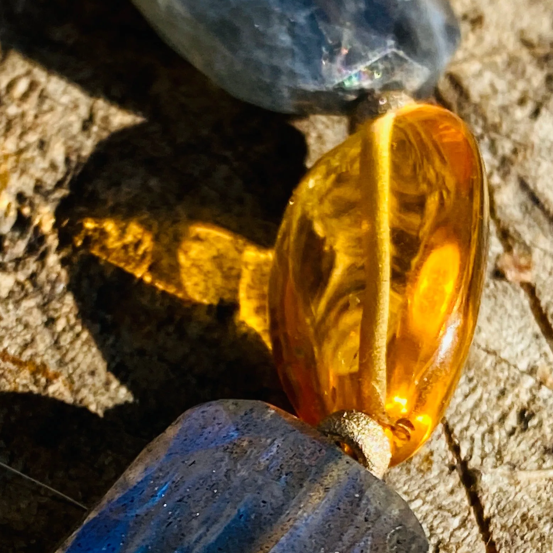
To pick up the golden amber bead at pixel [382, 274], how wide is it across, in centimetres? 1.0 cm.
